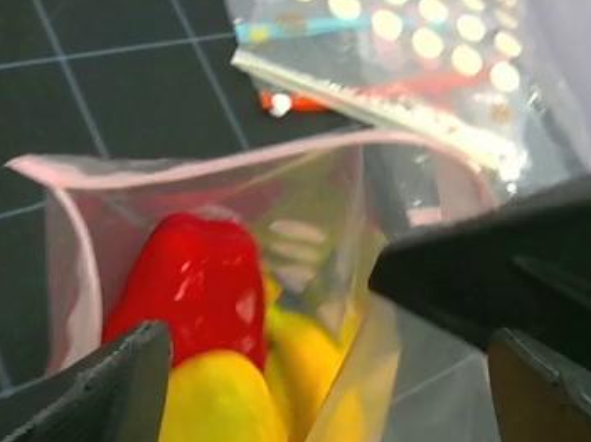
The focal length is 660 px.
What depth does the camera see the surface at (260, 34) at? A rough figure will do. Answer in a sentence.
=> The estimated depth of the surface at (260, 34) from the camera is 558 mm.
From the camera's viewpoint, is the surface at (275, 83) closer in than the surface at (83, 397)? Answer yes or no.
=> no
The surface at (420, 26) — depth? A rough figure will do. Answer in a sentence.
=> In this image, the depth of the surface at (420, 26) is roughly 612 mm.
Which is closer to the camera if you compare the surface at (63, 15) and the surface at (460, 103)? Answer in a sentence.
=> Measured from the camera, the closer of the surface at (63, 15) and the surface at (460, 103) is the surface at (63, 15).
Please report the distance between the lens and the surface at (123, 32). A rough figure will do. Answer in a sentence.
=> The range from the camera to the surface at (123, 32) is 524 mm.
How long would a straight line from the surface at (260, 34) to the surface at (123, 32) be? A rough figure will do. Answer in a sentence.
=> The Euclidean distance from the surface at (260, 34) to the surface at (123, 32) measures 108 mm.
